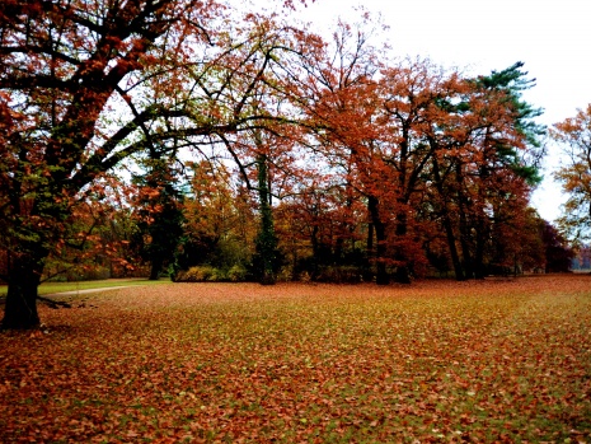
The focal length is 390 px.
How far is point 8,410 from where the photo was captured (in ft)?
17.6

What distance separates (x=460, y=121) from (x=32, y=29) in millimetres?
25947

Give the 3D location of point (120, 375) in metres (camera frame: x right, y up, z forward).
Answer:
(-3.36, -2.94, 7.13)

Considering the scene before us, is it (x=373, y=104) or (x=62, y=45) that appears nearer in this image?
(x=62, y=45)

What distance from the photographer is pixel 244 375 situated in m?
7.28

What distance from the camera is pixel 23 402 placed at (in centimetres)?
570

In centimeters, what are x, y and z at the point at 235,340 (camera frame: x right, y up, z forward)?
(-156, -305, 990)

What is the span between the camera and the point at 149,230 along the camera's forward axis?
3284 centimetres

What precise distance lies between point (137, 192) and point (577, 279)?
1317 inches

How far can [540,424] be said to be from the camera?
5283mm

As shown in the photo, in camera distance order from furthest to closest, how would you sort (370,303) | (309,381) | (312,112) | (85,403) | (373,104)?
(373,104)
(370,303)
(312,112)
(309,381)
(85,403)

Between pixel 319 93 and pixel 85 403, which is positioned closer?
pixel 85 403

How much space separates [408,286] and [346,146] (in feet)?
52.8

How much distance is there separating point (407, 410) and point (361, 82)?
21188mm

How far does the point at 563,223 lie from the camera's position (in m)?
36.6

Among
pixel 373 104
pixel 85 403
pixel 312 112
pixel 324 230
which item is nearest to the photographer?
pixel 85 403

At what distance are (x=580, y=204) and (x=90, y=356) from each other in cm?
4003

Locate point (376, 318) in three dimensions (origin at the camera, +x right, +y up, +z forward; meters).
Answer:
(2.54, -3.06, 12.54)

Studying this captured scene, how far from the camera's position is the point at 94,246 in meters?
8.51

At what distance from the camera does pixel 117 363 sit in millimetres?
7851

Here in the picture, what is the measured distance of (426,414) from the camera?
5.67m

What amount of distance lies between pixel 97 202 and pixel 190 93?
3.51 m
